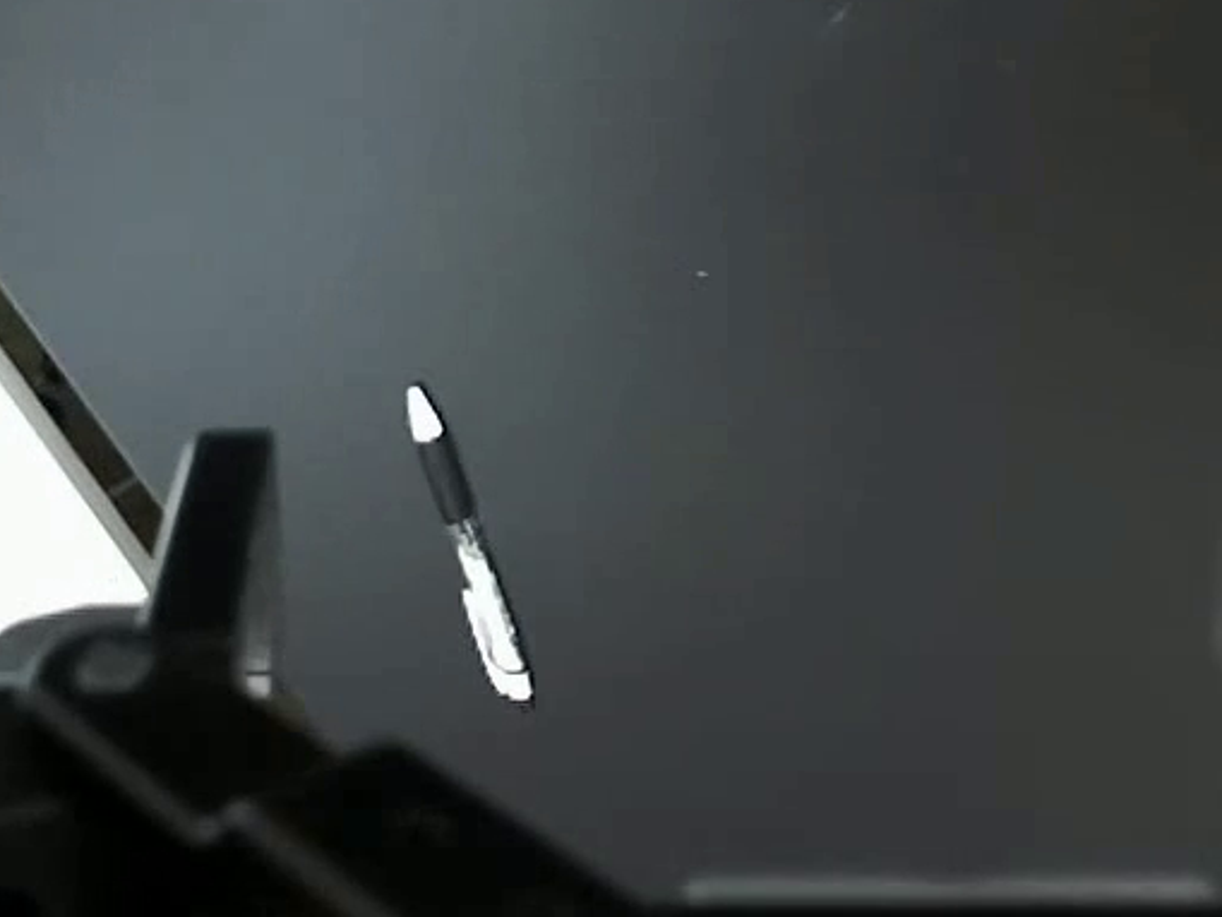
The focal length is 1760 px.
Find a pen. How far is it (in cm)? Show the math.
Position in the image: (488, 618)
Opposite edges: (418, 384), (516, 705)
Size in the image = √((516 − 418)² + (705 − 384)²) = 336 px
Physical size ≈ 13.4 cm
Distance from the camera = focal length × physical size ÷ size in the image = 1760 × 13.4 ÷ 336 = 70.2 cm
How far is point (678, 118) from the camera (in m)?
0.62
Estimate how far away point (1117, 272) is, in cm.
62.0
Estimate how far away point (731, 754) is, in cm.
68.3
